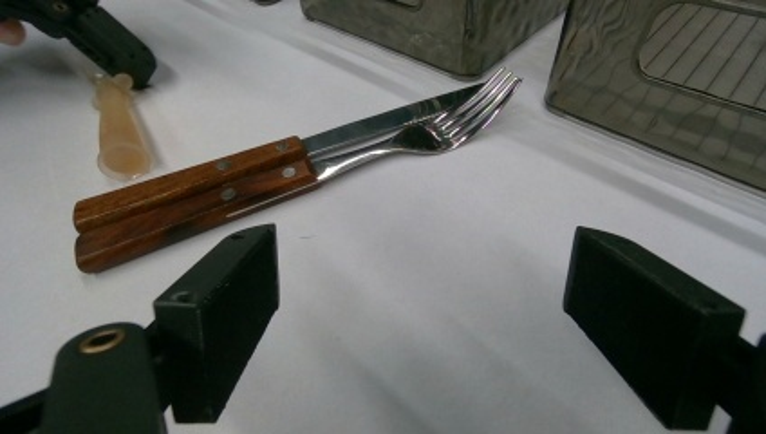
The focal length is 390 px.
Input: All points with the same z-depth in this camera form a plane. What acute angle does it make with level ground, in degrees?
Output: 39
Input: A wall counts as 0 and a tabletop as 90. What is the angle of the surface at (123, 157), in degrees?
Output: 39
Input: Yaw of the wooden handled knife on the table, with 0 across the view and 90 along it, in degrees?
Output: 26
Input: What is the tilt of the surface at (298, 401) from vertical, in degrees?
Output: 90
